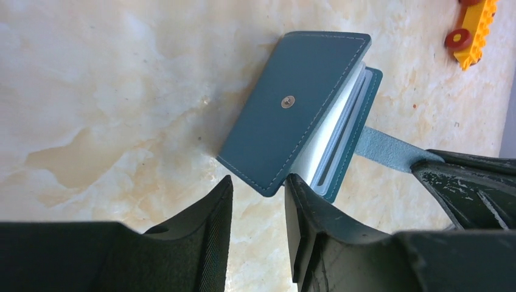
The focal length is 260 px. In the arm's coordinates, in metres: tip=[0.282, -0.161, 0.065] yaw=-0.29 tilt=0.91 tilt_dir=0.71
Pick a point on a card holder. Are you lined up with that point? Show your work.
Card holder: pixel (294, 135)
Spot straight below the gripper: (262, 180)
Error right in the picture ≈ 0.017 m
Error up in the picture ≈ 0.025 m
Picture right, in the arm's axes = (cos(yaw), sin(yaw)) = (cos(-0.29), sin(-0.29)) = (0.958, -0.286)
Picture up, in the arm's axes = (-sin(yaw), cos(yaw)) = (0.286, 0.958)
Move = error right × picture right + error up × picture up = 0.017 × (0.958, -0.286) + 0.025 × (0.286, 0.958) = (0.023, 0.019) m
New position = tip + move = (0.282, -0.161) + (0.023, 0.019) = (0.305, -0.142) m
Distance to move = √(0.023² + 0.019²) = 0.030 m
Lined up (within 0.02 m)? 0.030 ≥ 0.02, so no
